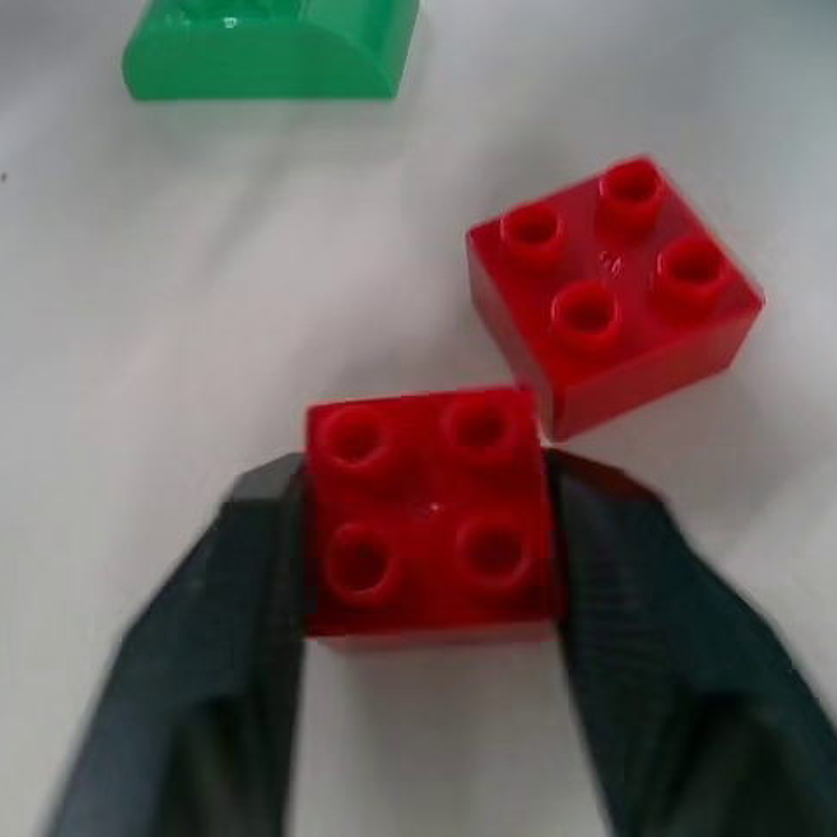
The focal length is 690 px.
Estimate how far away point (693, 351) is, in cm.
9.6
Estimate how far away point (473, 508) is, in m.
0.09
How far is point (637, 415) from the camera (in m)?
0.11
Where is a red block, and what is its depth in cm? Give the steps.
Location: (612, 304)
Edges: (497, 342), (719, 245)
Span in the image = √((719 − 497)² + (342 − 245)²) = 242 px
Physical span ≈ 3.4 cm
Depth = focal length × physical span ÷ span in the image = 690 × 3.4 ÷ 242 = 9.7 cm
